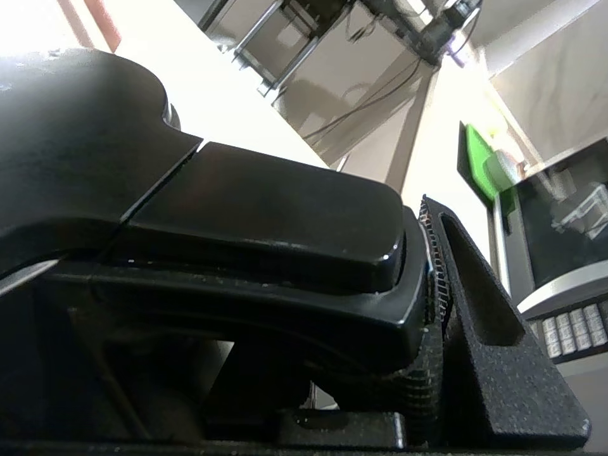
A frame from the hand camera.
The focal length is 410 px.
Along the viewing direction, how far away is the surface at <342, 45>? Relative to the camera, the surface at <342, 45> sits at a depth of 1.41 m.
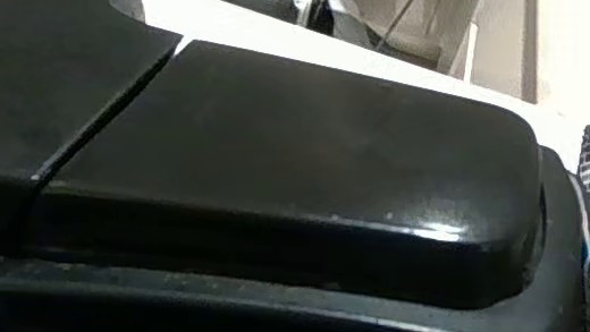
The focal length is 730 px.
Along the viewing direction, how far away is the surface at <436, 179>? Relative to the camera, the surface at <436, 179> sits at a depth of 0.07 m.
